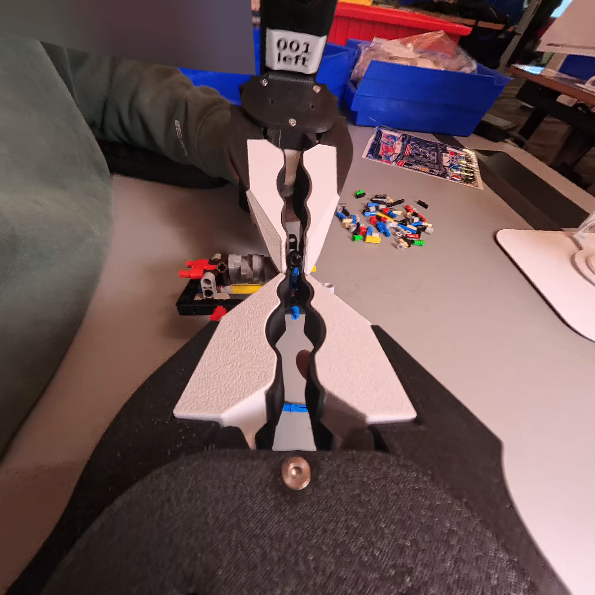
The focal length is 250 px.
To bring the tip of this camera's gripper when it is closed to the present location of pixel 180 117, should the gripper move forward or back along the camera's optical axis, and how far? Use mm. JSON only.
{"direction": "forward", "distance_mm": 124}

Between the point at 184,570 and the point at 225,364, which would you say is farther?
the point at 225,364

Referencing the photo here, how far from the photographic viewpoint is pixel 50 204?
0.185 meters

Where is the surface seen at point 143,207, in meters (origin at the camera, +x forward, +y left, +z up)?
(0.283, 0.174, 0.102)

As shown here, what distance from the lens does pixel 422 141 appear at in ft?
1.651

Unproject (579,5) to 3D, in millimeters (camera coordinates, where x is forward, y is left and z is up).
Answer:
(275, -310, 321)

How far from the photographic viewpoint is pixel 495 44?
2452 mm

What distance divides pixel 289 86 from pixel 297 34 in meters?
0.031

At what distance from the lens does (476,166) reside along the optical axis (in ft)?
1.511

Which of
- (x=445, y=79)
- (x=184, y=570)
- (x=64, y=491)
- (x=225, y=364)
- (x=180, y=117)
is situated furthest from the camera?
(x=445, y=79)

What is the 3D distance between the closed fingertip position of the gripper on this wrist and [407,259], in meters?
0.178

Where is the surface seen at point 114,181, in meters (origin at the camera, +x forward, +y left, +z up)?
(0.307, 0.225, 0.143)

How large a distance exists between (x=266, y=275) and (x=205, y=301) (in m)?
0.044

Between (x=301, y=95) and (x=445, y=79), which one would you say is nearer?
(x=301, y=95)

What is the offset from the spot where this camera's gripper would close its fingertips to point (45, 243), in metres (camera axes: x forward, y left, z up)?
(0.021, 0.176, 0.023)

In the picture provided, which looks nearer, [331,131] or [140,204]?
[331,131]

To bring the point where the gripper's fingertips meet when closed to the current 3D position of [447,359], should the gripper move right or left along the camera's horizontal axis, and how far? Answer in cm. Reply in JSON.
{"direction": "right", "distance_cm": 12.4}

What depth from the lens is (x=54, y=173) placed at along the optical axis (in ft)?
0.640

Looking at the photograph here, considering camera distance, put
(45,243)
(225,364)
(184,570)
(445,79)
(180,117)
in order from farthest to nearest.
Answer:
(445,79), (180,117), (45,243), (225,364), (184,570)

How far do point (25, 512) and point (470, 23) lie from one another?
3671 mm

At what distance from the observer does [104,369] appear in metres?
0.171

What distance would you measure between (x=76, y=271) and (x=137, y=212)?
111mm

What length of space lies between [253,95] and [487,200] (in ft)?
1.258

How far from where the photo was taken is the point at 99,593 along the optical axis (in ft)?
0.119

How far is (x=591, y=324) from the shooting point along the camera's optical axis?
24.5 centimetres

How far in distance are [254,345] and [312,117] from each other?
181mm

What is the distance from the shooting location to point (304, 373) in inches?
6.91
